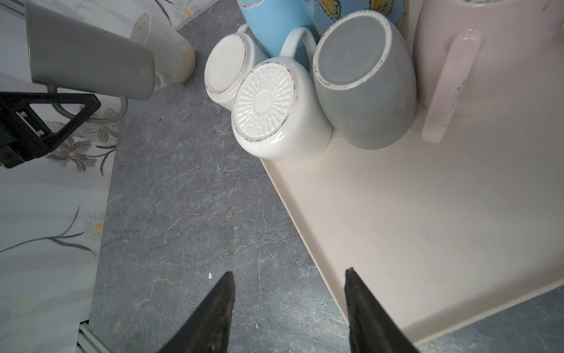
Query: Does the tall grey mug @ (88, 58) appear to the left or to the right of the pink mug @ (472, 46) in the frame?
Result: left
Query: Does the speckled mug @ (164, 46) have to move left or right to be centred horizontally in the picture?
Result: right
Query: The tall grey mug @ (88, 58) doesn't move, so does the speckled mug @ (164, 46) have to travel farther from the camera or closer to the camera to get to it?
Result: closer
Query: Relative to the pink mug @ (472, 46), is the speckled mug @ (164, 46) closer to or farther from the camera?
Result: farther
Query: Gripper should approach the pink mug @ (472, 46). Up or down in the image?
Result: up
